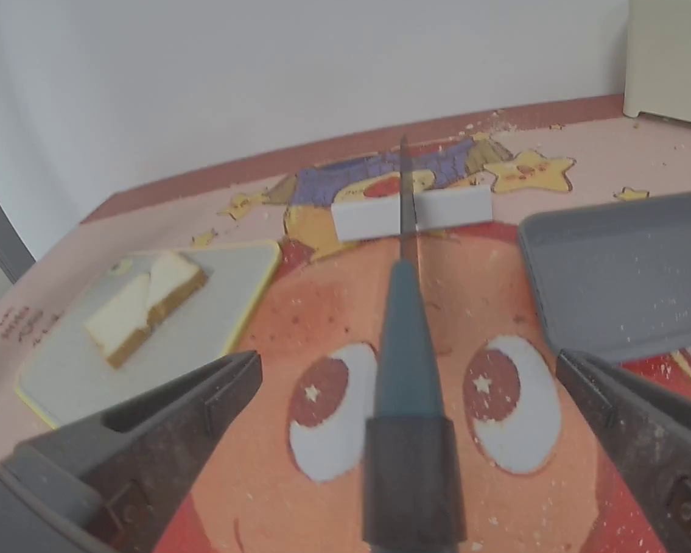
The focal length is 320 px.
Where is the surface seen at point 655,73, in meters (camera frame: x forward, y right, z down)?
(0.214, 0.376, -0.230)

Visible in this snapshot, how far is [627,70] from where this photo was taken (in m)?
0.237

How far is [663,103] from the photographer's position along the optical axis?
0.738 feet

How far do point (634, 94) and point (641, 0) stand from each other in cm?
13.0

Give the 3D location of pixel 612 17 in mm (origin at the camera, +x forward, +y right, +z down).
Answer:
(215, 324, -308)

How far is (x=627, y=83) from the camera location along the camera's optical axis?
0.802 ft

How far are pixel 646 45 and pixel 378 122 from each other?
0.415 metres

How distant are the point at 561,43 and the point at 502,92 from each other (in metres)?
0.109

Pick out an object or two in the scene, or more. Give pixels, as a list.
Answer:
- knife (403, 317)
- grey tray (669, 282)

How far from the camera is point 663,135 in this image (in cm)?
24.3

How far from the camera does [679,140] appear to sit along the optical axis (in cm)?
23.2

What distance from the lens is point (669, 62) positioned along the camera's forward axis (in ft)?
0.644

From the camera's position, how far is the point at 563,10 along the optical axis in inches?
9.74

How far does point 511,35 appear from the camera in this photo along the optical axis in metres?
0.304
